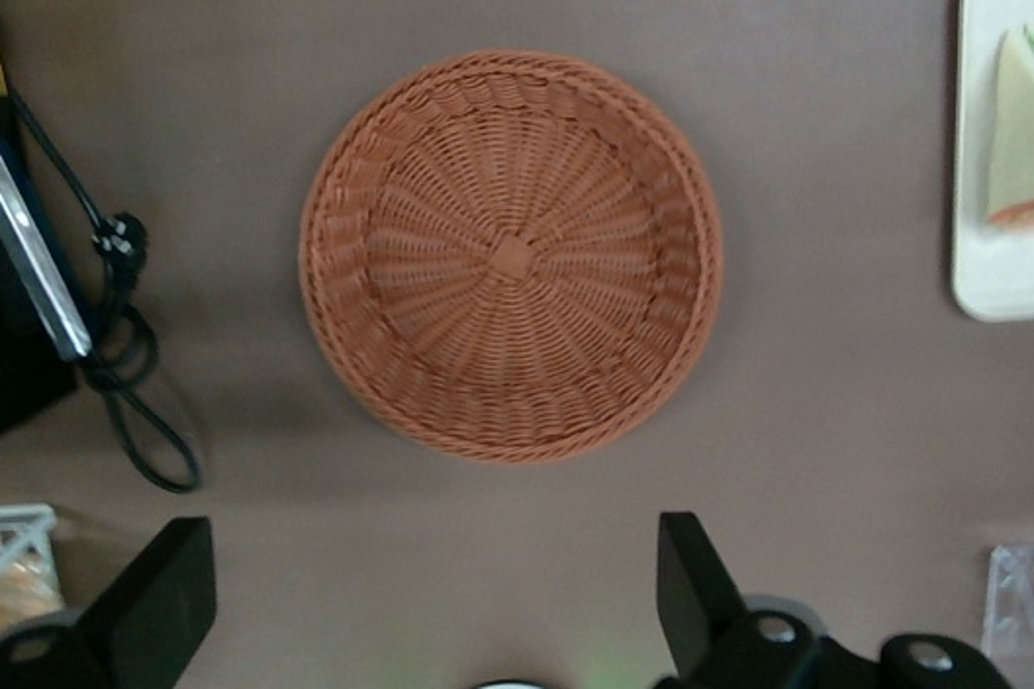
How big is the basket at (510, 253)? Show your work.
Actual size ≈ 29.4 cm
Opposite edges: (300, 256), (721, 256)
Size in the image = 721 - 300 = 421 px
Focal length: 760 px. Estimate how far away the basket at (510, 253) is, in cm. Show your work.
Distance = focal length × actual size / size in the image = 760 × 29.4 / 421 = 53.1 cm
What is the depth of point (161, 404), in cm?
61.7
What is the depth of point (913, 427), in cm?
61.0
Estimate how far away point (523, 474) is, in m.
0.624
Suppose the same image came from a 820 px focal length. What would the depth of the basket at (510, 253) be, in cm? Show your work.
Distance = focal length × actual size / size in the image = 820 × 29.4 / 421 = 57.3 cm
